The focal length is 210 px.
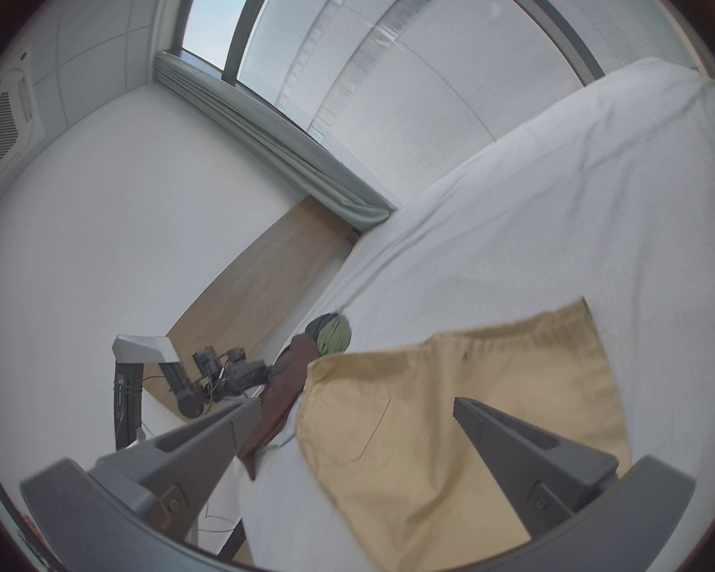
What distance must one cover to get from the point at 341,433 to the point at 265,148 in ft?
5.00

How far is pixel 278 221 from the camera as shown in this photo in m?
1.21

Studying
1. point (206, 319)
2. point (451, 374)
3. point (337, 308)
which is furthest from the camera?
point (206, 319)

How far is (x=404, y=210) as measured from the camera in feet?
3.53

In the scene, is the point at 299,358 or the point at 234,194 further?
the point at 234,194

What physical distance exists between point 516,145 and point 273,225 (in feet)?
4.01

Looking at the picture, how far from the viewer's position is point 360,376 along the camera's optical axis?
31.9 cm

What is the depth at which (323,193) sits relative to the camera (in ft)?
4.13

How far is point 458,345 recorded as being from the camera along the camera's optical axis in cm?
21.0

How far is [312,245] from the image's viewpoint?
127.5 cm

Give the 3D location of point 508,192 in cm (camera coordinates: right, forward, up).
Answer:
(33.6, 39.0, 21.1)

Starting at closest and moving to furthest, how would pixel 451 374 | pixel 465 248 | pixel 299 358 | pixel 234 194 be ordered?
pixel 451 374, pixel 465 248, pixel 299 358, pixel 234 194

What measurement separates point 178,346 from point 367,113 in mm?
1506

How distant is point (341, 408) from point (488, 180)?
2.235 ft

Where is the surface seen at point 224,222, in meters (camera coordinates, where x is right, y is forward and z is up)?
(-0.745, 1.039, 0.360)

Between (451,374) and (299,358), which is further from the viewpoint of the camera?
(299,358)

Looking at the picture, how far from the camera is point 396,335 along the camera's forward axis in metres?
0.38

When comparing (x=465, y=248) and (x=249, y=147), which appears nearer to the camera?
(x=465, y=248)

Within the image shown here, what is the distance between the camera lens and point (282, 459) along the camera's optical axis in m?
0.34

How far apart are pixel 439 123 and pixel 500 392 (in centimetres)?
117.4

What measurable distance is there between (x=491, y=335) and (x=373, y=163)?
1.25 m

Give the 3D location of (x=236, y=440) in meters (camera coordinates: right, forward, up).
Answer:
(-0.049, 0.064, -0.061)

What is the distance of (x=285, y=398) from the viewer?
0.46 meters
